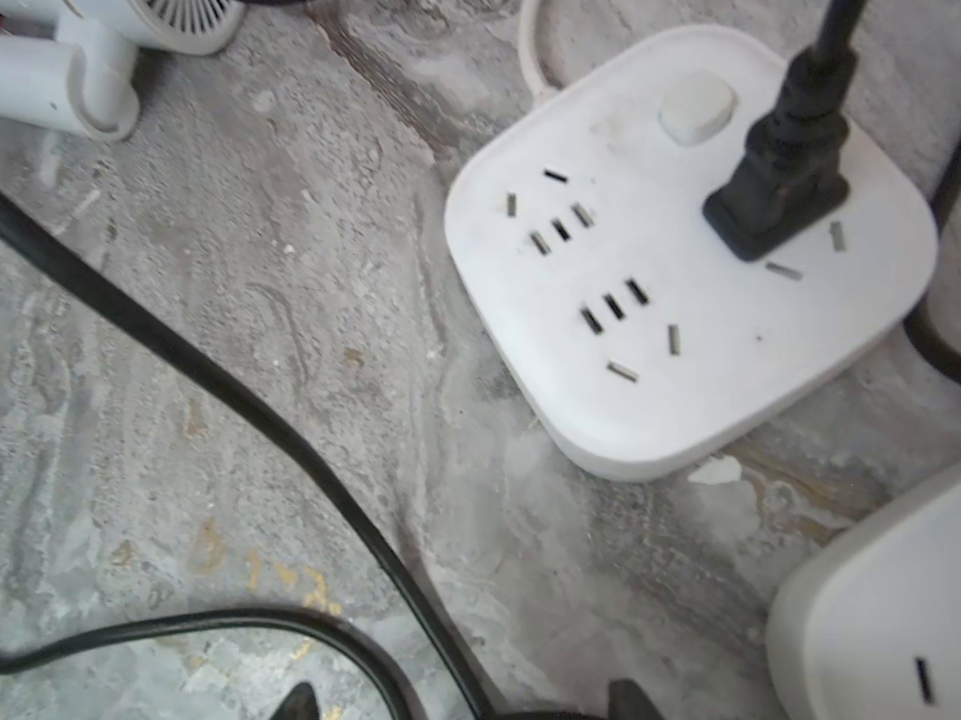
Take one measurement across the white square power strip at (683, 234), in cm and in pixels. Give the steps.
True size ≈ 9.8 cm
Edges: (581, 80), (792, 400)
Apparent size = √((792 - 581)² + (400 - 80)²) = 383 px
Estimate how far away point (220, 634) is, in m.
0.169
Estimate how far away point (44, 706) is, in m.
0.178
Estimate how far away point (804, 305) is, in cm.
12.0
